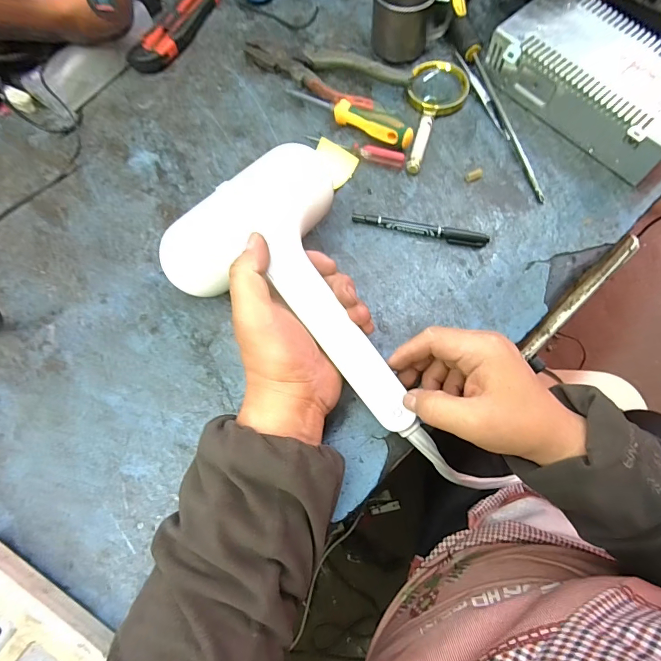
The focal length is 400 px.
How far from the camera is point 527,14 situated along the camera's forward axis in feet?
1.437

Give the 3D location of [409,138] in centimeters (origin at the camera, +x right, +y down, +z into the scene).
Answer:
(8.4, -19.6, 42.5)

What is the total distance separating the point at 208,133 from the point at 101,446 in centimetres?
34.3

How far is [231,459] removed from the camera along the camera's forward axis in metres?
0.252

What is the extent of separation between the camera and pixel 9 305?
40.4cm

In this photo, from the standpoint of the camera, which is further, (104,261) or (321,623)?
(321,623)

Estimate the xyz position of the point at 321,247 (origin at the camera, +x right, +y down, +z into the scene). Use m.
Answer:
(-0.007, -0.080, 0.405)

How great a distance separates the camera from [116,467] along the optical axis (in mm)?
344

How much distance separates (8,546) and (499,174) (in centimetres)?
56.8

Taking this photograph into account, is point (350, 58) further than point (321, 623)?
No

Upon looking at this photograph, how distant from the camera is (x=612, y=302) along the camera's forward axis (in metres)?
1.218

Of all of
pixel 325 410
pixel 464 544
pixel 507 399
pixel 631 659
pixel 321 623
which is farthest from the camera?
pixel 321 623

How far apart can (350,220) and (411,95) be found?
0.174m

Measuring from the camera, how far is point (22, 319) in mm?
397

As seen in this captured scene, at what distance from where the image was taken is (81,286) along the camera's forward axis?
40.8 cm

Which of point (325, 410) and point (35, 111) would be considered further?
point (35, 111)

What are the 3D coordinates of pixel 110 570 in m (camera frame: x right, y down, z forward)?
(-0.175, 0.194, 0.315)

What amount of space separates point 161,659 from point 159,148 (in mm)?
464

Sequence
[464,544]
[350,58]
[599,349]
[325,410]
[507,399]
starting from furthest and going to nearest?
[599,349], [350,58], [464,544], [325,410], [507,399]

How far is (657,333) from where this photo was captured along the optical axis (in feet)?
3.826

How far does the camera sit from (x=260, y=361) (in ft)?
0.908

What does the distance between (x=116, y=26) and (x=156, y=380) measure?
0.370 meters

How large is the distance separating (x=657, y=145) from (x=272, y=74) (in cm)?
41.2
